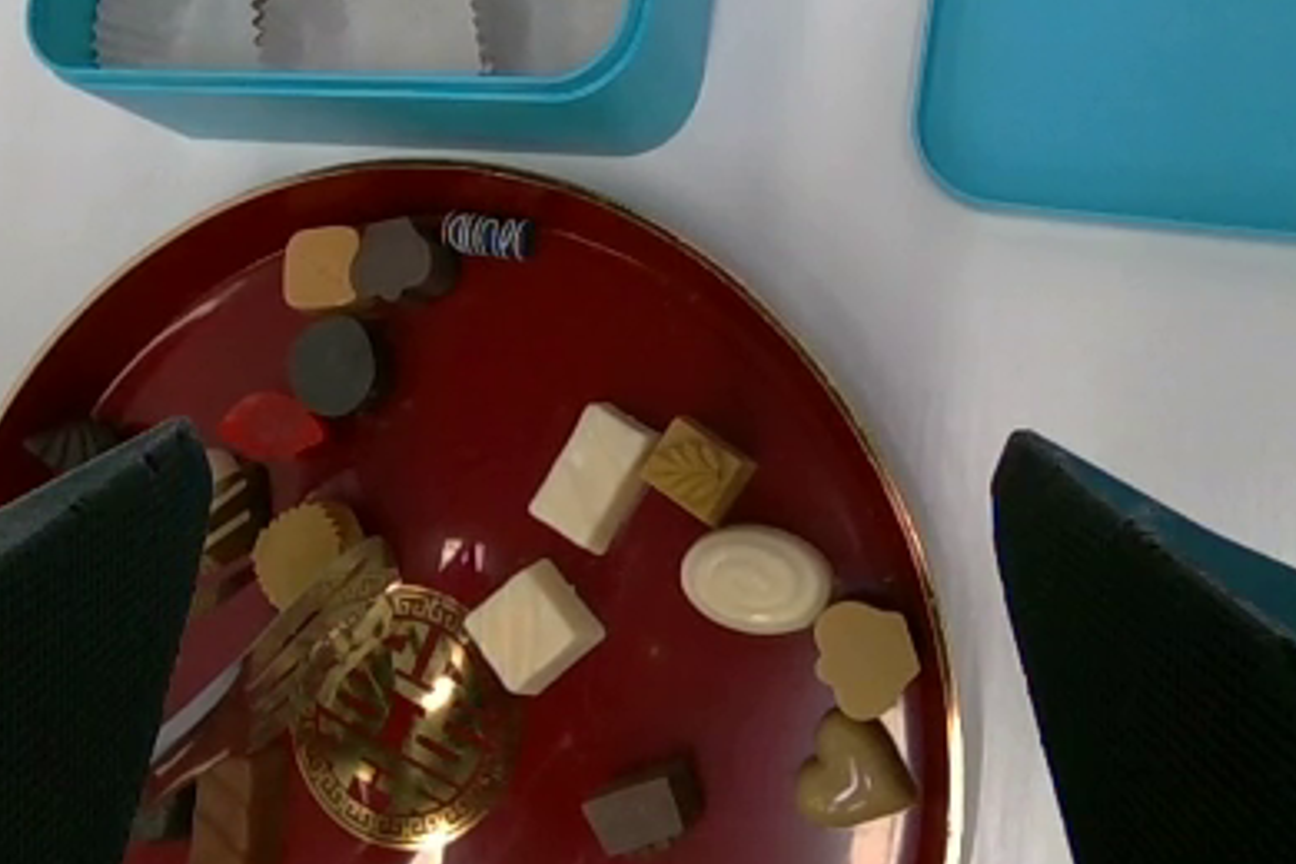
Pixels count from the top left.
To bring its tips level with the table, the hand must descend nineteen centimetres.
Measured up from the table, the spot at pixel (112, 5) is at three centimetres.
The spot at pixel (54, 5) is five centimetres above the table.
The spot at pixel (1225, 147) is zero centimetres above the table.
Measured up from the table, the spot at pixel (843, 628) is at two centimetres.
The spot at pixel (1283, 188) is zero centimetres above the table.
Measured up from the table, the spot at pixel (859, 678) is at two centimetres.
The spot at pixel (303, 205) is two centimetres above the table.
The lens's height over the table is thirty-three centimetres.
